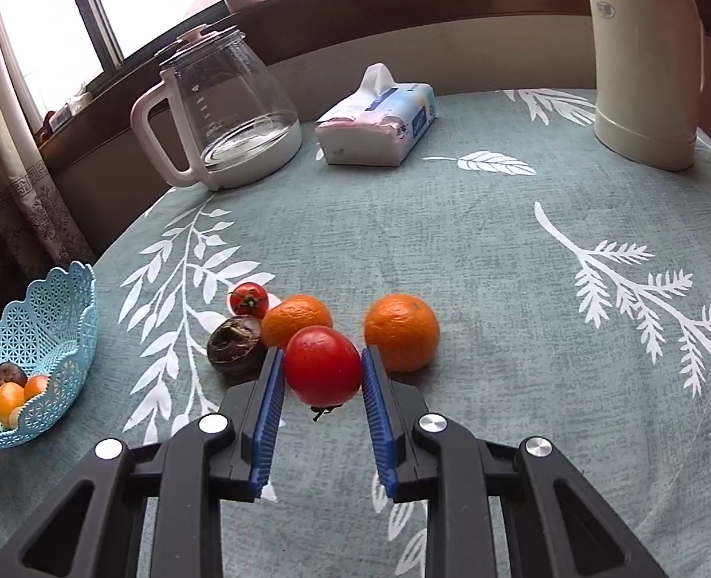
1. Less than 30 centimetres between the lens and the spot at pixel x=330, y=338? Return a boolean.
true
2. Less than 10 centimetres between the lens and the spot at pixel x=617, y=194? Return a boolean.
false
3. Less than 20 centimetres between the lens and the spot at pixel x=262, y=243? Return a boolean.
false
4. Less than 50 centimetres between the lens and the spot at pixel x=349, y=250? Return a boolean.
true
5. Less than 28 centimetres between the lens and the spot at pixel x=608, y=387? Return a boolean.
true
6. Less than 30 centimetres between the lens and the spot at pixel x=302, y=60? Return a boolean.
false
